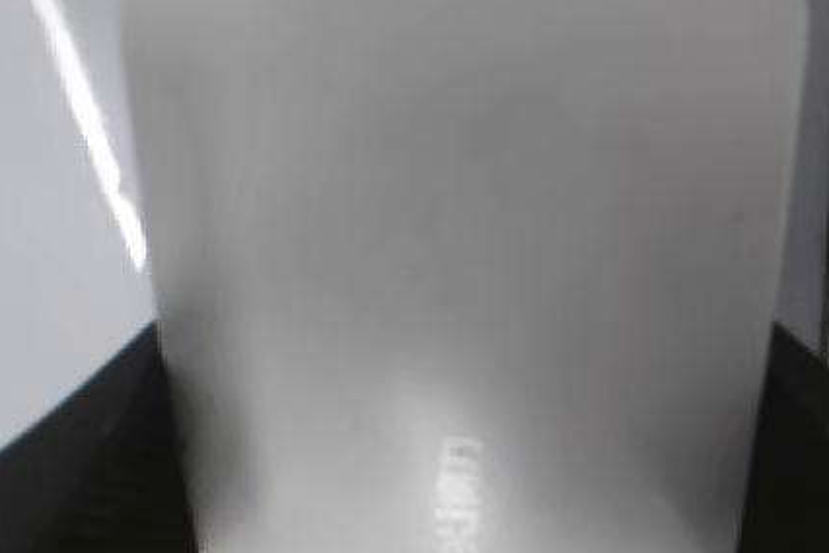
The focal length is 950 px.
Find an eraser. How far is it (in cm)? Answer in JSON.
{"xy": [464, 256], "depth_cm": 8.9}
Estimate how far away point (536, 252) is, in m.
0.089
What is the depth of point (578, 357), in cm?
9.3
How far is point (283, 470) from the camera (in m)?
0.099
